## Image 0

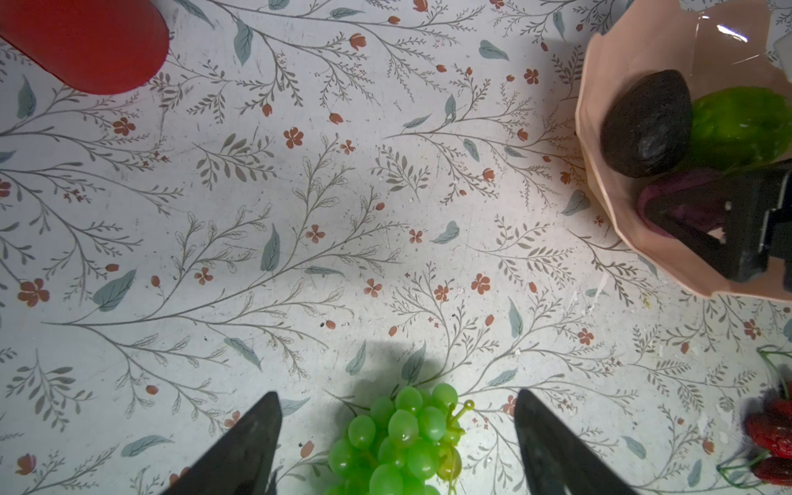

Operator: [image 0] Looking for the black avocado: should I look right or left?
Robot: right
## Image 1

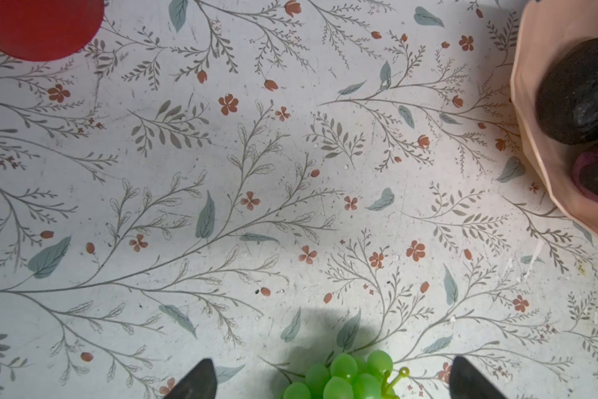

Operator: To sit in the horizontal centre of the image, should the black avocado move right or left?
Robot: left
